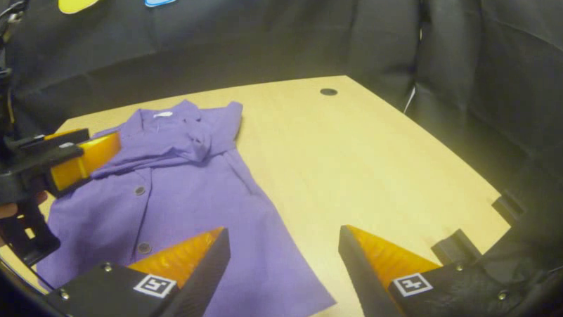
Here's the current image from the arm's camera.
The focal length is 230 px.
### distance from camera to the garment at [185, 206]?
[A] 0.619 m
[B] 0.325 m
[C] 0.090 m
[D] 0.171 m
[B] 0.325 m

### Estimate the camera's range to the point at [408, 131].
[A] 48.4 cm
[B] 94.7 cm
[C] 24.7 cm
[A] 48.4 cm

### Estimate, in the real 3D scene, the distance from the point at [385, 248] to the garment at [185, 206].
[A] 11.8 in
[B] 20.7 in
[A] 11.8 in

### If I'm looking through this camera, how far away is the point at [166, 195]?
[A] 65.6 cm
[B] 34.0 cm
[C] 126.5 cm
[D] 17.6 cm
[B] 34.0 cm

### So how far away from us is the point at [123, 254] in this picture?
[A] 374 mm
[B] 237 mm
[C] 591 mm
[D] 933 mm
[B] 237 mm

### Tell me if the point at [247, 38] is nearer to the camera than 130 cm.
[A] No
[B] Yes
[B] Yes

